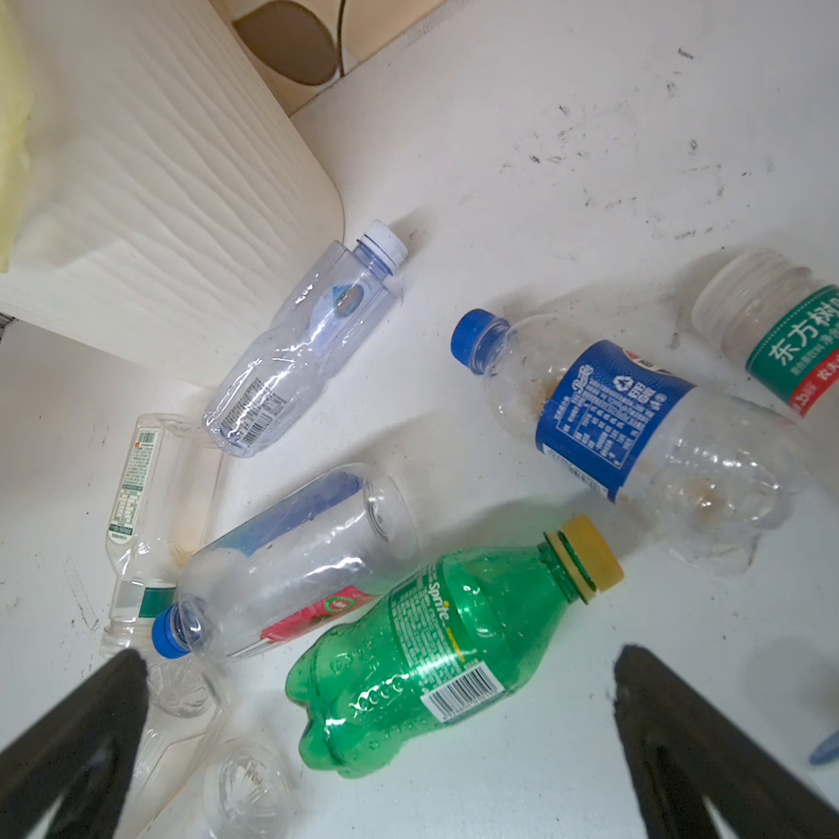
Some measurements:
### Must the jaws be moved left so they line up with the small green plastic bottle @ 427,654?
No.

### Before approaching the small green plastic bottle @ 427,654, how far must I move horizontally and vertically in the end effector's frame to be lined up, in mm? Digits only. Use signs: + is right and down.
[21, 87]

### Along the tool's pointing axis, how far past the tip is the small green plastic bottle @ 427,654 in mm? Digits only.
73

